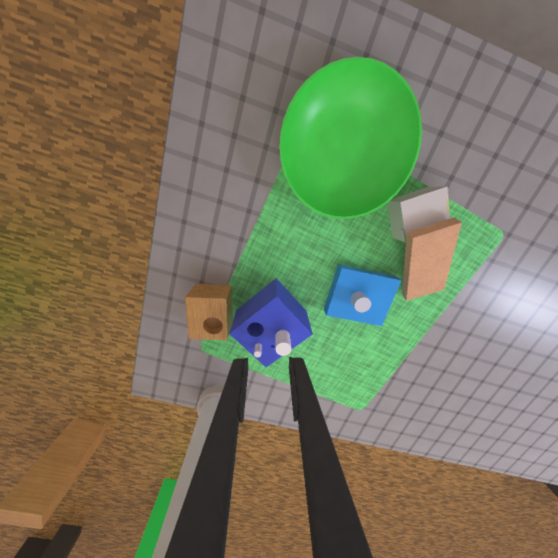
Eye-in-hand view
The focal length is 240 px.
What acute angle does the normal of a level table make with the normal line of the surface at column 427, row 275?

22 degrees

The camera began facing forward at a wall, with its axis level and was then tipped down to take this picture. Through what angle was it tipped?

69 degrees

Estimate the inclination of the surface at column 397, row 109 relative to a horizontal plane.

44 degrees

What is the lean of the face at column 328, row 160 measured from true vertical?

90 degrees

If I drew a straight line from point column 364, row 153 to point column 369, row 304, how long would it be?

21.9 cm

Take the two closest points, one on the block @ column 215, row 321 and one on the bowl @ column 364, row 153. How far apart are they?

17.5 cm

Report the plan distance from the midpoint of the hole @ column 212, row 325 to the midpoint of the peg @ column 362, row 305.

23.5 cm

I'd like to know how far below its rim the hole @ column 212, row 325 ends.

1.8 cm

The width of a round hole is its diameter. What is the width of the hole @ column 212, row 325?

3.0 cm

